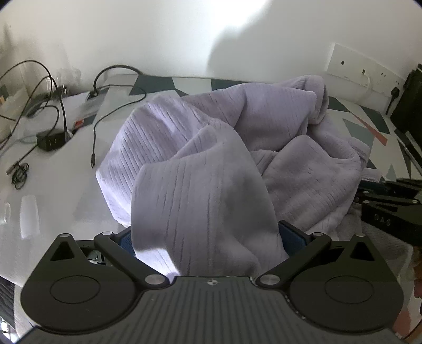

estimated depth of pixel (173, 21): 33 cm
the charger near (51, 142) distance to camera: 28 cm
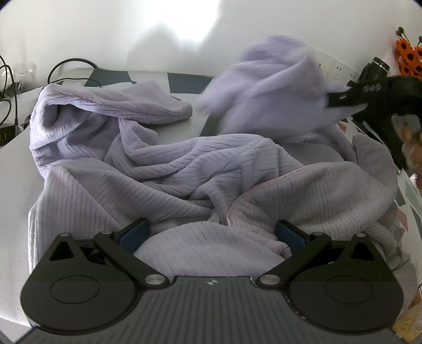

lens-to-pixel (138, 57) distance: 37 cm
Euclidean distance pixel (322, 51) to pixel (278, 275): 59 cm
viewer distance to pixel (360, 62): 42 cm
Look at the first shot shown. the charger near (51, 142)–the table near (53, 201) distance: 13 cm
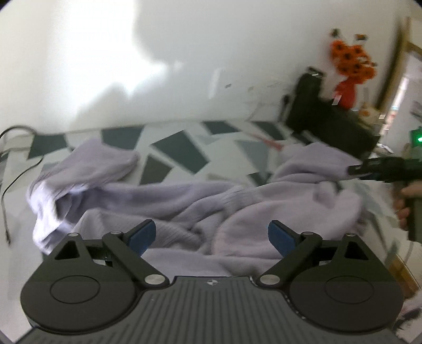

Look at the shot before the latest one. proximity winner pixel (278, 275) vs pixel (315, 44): pixel (278, 275)
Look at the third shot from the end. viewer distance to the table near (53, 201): 23 cm
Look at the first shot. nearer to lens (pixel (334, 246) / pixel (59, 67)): pixel (334, 246)
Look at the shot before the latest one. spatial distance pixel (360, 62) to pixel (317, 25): 22 cm
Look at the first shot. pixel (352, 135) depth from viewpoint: 35 cm
